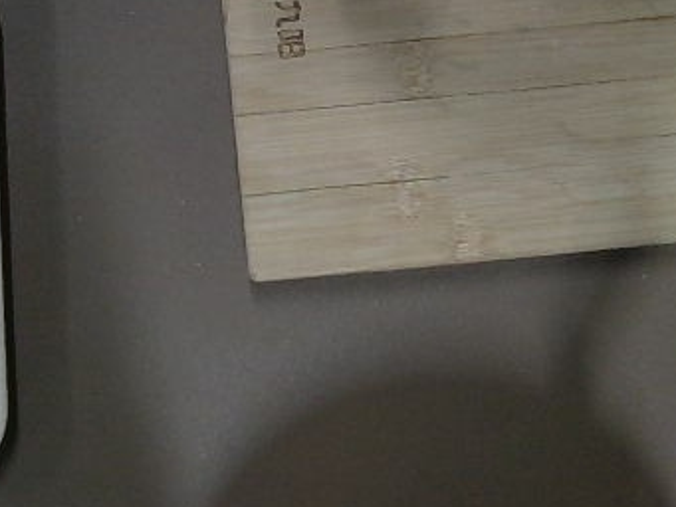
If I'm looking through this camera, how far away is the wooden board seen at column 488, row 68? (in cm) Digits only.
35.2
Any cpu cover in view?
No
